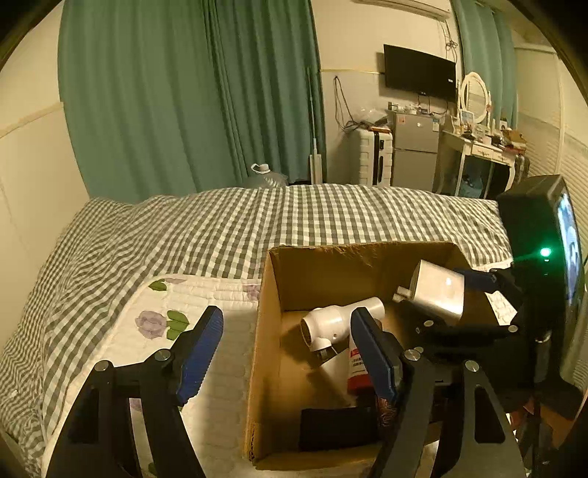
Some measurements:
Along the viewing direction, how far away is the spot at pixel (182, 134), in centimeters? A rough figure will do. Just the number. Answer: 125
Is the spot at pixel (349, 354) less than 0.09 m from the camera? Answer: No.
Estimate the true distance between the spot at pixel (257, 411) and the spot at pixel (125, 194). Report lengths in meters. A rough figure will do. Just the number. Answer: 1.15
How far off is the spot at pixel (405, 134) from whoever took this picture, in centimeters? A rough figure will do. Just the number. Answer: 138
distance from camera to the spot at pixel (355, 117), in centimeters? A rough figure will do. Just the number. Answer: 167
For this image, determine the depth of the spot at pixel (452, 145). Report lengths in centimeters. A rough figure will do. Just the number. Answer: 139
